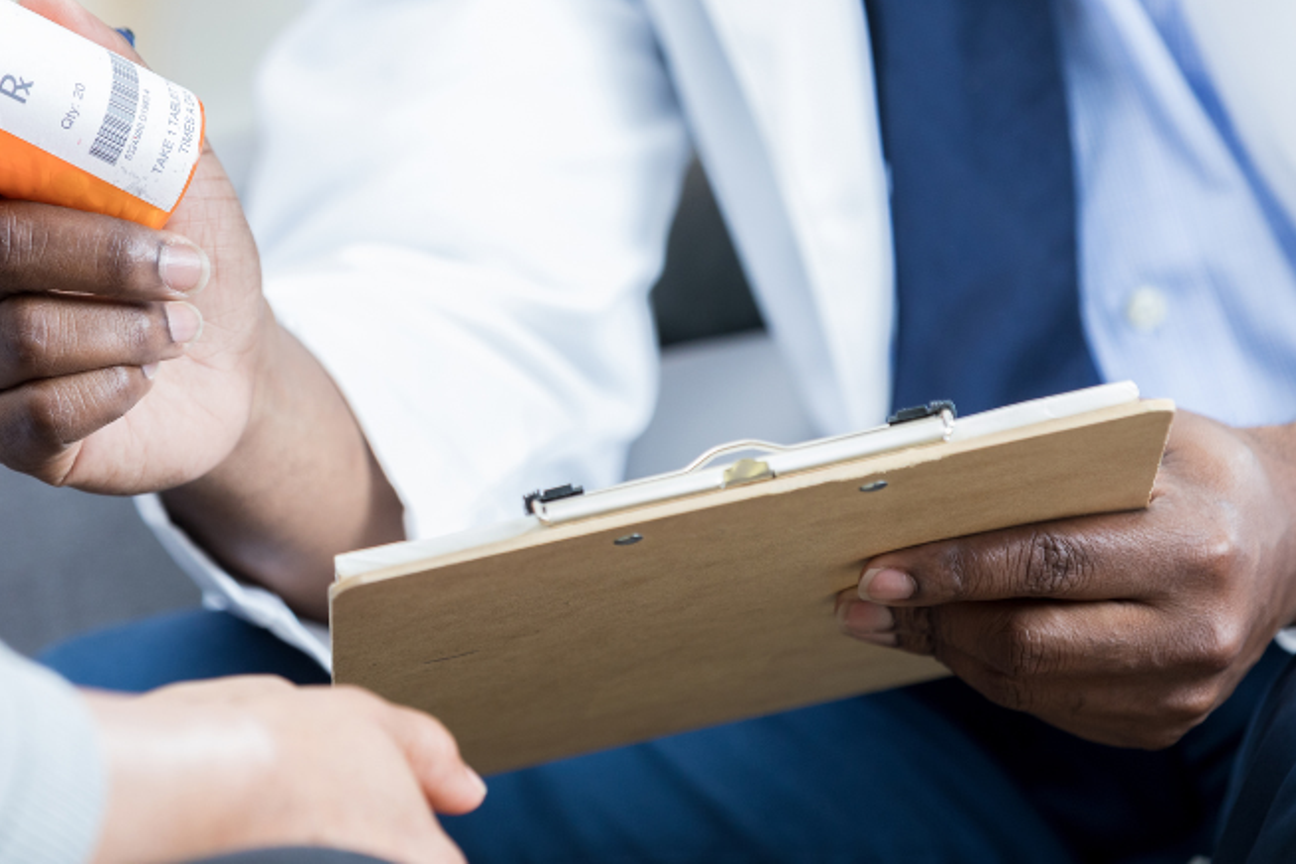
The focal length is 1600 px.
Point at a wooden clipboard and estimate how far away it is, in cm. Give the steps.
Pixel: (708, 589)
Opposite edges: (337, 680), (1160, 454)
Span in pixels = sqrt((1160 - 337)^2 + (680 - 454)^2) = 853 px
Real span: about 21.8 cm
Depth = focal length * real span / span in pixels = 1600 * 21.8 / 853 = 40.9 cm
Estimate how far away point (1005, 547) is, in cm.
43.3
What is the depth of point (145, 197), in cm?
40.6
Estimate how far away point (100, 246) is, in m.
0.407
